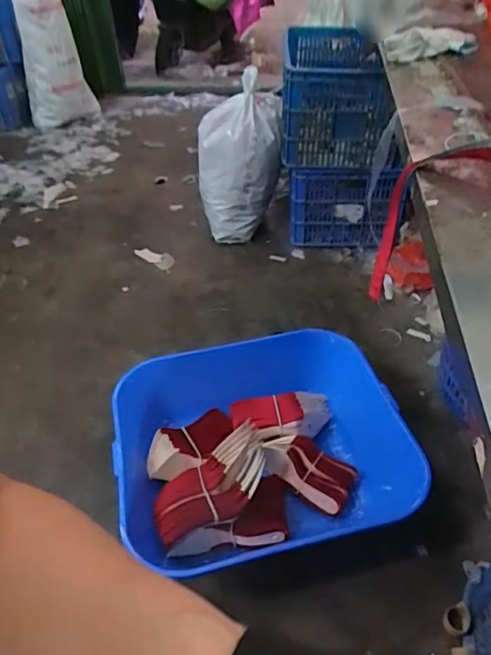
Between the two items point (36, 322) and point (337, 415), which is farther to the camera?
point (36, 322)

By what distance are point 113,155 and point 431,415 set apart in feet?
6.890

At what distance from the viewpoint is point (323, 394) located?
1245 millimetres

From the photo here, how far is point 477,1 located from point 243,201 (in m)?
0.913

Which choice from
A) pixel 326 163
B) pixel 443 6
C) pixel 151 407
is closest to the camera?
pixel 151 407

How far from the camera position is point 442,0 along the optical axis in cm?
135.6

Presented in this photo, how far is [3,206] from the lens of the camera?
2.185 m

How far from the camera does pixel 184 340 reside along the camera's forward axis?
1.461 meters

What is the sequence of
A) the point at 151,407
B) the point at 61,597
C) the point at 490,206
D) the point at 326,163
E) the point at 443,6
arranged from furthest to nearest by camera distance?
the point at 326,163 → the point at 443,6 → the point at 151,407 → the point at 490,206 → the point at 61,597

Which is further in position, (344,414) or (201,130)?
(201,130)

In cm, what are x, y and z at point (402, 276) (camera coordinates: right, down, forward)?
(51.1, -16.5, 160.9)

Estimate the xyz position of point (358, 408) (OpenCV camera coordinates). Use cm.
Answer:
(27.7, 19.9, 122.5)

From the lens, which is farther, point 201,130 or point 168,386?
point 201,130

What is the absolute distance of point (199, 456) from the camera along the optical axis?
3.739 feet

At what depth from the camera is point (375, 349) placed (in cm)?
151.2

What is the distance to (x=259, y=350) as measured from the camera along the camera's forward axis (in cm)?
123.2

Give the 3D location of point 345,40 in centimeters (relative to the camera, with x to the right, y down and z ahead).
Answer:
(37.3, -107.2, 181.9)

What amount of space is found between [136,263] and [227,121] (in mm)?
610

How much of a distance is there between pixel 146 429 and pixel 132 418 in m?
0.042

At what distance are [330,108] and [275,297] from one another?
2.025 feet

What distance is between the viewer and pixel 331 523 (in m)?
1.062

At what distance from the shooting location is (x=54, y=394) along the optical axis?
4.682 feet

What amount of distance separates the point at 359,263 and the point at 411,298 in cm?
26.1
